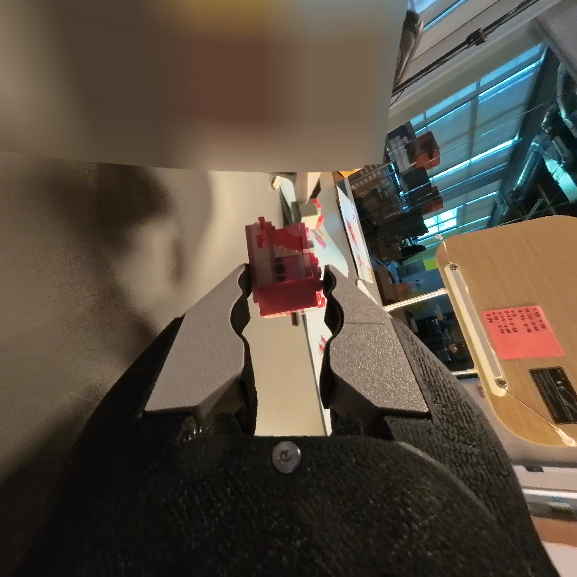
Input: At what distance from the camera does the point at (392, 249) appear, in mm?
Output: Around 4766 millimetres.
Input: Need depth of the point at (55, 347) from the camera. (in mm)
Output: About 97 millimetres.
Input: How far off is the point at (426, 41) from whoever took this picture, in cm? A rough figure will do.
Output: Roughly 269 centimetres.
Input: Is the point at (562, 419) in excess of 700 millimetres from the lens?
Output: no
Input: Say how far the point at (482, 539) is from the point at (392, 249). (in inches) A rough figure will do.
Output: Roughly 205 inches.
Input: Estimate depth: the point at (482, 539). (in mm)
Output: It's roughly 40 millimetres from the lens.
